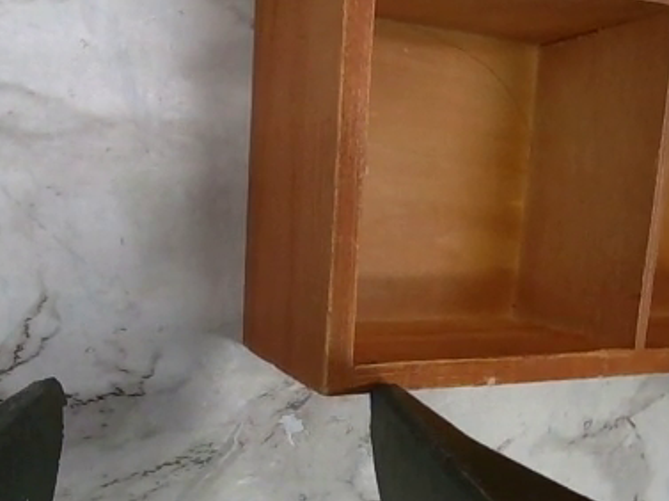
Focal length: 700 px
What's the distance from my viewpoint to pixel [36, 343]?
Looks like 16 cm.
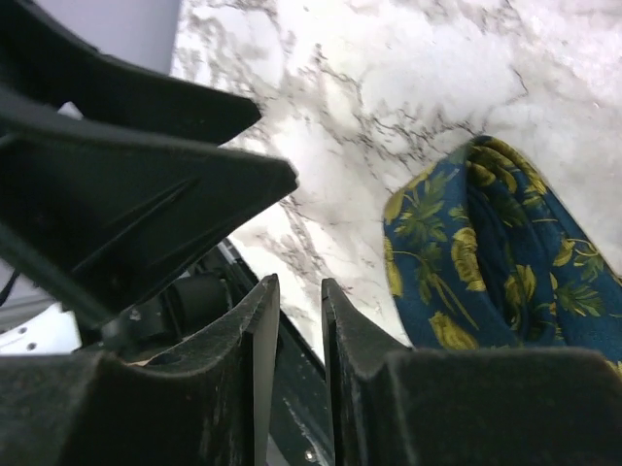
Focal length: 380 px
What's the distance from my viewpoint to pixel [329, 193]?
Looks like 30 cm.
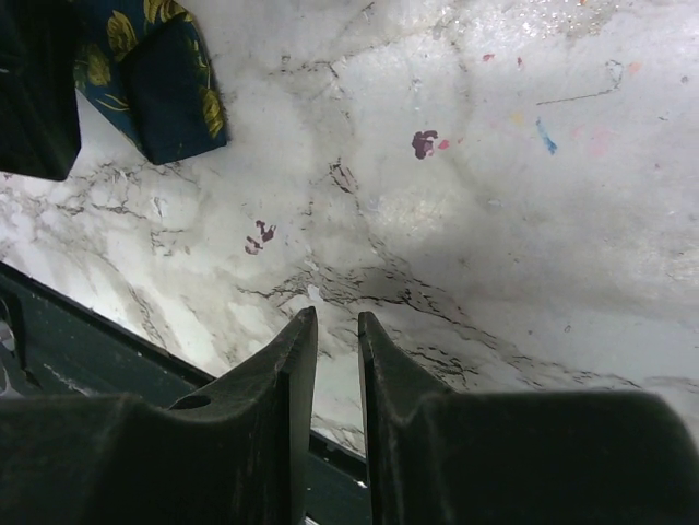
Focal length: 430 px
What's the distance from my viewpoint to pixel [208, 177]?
Looks like 19 cm.
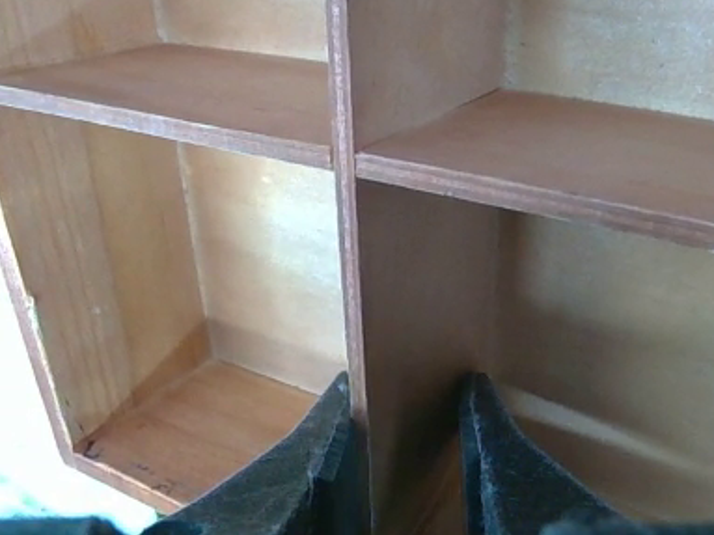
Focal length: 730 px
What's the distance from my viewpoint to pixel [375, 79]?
Looks like 10 cm.
